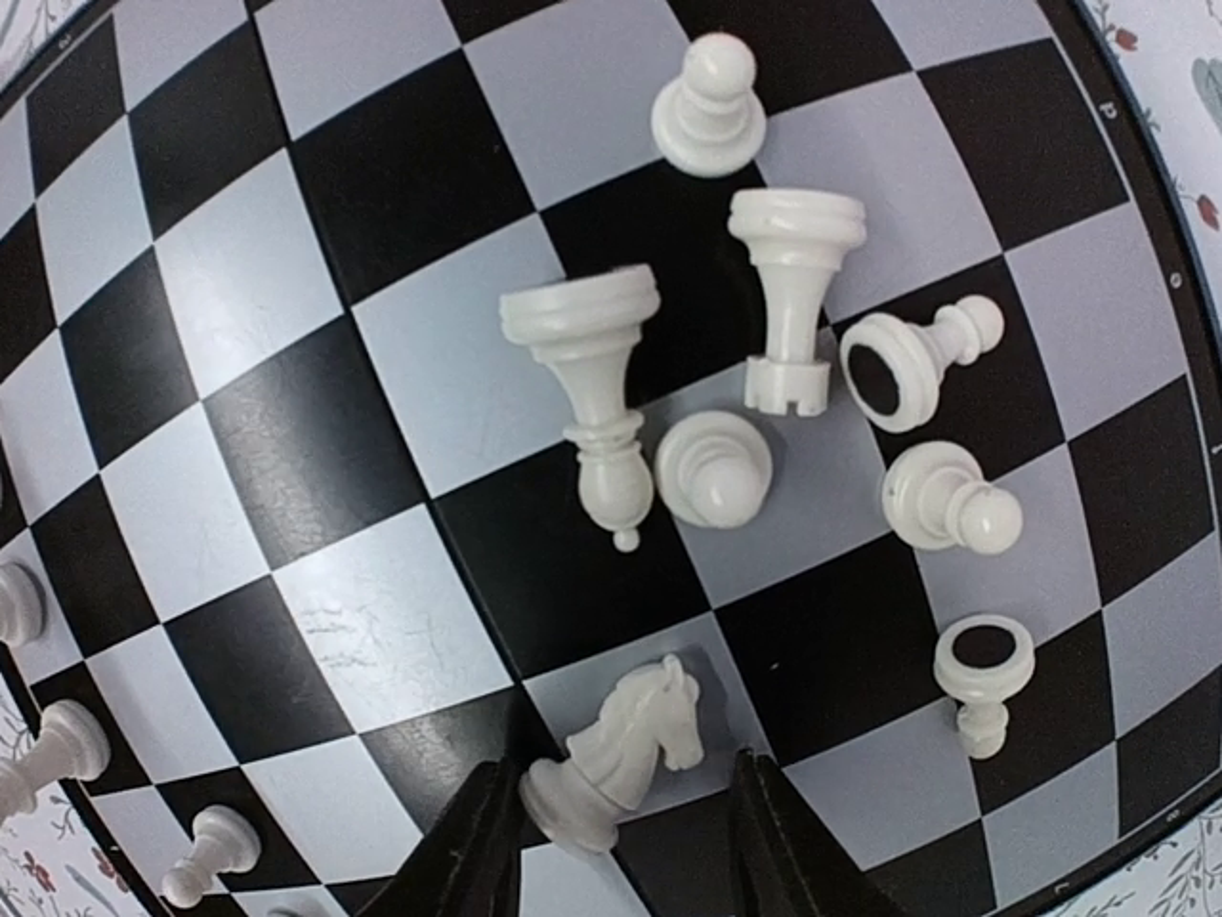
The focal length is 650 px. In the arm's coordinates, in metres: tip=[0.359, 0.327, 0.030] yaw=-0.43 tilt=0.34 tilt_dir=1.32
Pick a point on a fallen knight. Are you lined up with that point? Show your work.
Fallen knight: at (621, 734)
Where the gripper would land: (622, 787)
Error right in the image ≈ 0.000 m
Error up in the image ≈ 0.012 m
Image right, in the arm's axes = (cos(yaw), sin(yaw)) = (cos(-0.43), sin(-0.43)) = (0.909, -0.417)
Image up, in the arm's axes = (-sin(yaw), cos(yaw)) = (0.417, 0.909)
Move = error right × image right + error up × image up = 0.000 × (0.909, -0.417) + 0.012 × (0.417, 0.909) = (0.005, 0.011) m
Goal = tip + move = (0.359, 0.327) + (0.005, 0.011) = (0.364, 0.338) m
Length of the move = √(0.005² + 0.011²) = 0.012 m
Lined up (within 0.02 m)? 0.012 < 0.02, so yes
